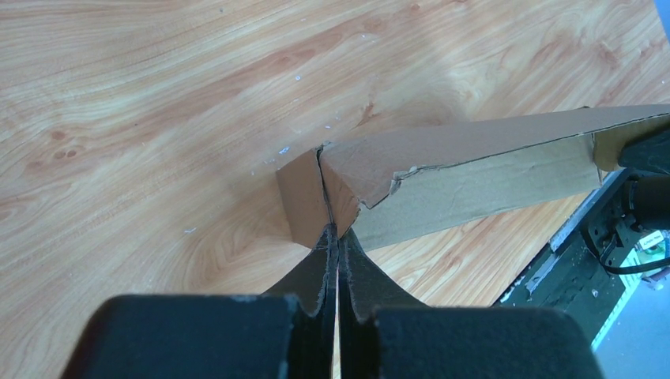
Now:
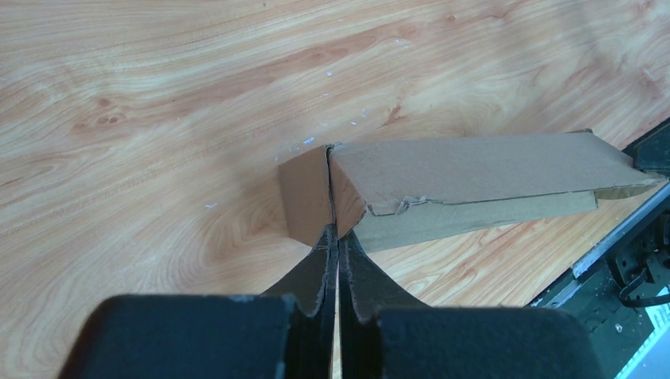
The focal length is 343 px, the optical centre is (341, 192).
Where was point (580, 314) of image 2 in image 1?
[560, 285]
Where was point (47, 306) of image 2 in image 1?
[26, 361]
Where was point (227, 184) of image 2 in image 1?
[205, 206]
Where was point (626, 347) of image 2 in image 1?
[602, 310]
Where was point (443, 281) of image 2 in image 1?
[431, 273]
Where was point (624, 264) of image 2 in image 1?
[596, 232]
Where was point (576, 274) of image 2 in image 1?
[553, 248]
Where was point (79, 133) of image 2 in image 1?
[35, 172]
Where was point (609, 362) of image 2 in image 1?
[588, 325]
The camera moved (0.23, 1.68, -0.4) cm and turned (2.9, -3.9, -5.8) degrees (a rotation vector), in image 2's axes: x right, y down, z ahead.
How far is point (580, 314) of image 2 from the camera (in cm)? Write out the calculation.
Same point in image 1: (560, 285)
Lens distortion: small
With the camera's turn undone = (560, 285) rotated by (-2.9, 3.9, 5.8) degrees = (586, 333)
Disparity in y = 333 − 314 = 19 px
Pixels from centre = 333 − 192 = 141 px
Depth = (focal length × move down − pixels from centre × move ahead) ÷ disparity = (343 × 1.68 − 141 × (-0.4)) ÷ 19 = (576.24 − (-56.4)) ÷ 19 = 632.64 ÷ 19 = 33.3 cm
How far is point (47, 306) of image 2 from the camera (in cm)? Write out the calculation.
Same point in image 1: (26, 361)
Lens distortion: small
With the camera's turn undone = (26, 361) rotated by (-2.9, 3.9, 5.8) degrees = (45, 341)
Disparity in y = 341 − 306 = 35 px
Pixels from centre = 341 − 192 = 149 px
Depth = (focal length × move down − pixels from centre × move ahead) ÷ disparity = (343 × 1.68 − 149 × (-0.4)) ÷ 35 = (576.24 − (-59.6)) ÷ 35 = 635.84 ÷ 35 = 18.2 cm
